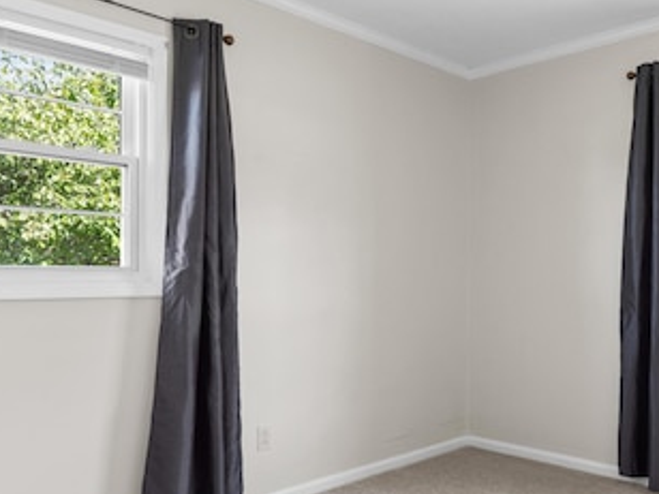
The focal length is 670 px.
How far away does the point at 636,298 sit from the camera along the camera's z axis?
3.18 meters

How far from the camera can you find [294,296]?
3.44 m

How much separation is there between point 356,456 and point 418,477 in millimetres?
354

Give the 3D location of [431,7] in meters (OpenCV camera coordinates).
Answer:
(0.52, -1.20, 3.38)

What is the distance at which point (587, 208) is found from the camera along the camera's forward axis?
3.58 m

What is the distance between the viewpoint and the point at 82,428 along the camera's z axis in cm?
279

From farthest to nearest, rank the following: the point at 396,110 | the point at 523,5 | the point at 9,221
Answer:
1. the point at 396,110
2. the point at 523,5
3. the point at 9,221

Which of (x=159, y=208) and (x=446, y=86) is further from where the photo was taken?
(x=446, y=86)

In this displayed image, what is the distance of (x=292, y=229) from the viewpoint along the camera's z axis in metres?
3.44

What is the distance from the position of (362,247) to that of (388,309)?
0.40 m

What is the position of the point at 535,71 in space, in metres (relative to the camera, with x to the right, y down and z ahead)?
(1.24, -1.05, 3.90)

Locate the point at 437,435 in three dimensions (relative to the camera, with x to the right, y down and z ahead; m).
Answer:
(0.67, 1.16, 4.06)

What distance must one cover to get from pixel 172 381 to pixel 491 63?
266 centimetres

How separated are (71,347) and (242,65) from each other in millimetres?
1437

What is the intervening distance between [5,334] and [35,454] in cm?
45

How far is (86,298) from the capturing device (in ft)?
9.24

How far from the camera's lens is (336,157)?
3.63 metres

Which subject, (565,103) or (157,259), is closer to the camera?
(157,259)

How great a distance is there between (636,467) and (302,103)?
2.50 metres

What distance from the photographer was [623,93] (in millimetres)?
3418

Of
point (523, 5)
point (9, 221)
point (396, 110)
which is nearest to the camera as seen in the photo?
point (9, 221)

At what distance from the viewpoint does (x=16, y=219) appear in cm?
278

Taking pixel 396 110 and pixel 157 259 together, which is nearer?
pixel 157 259
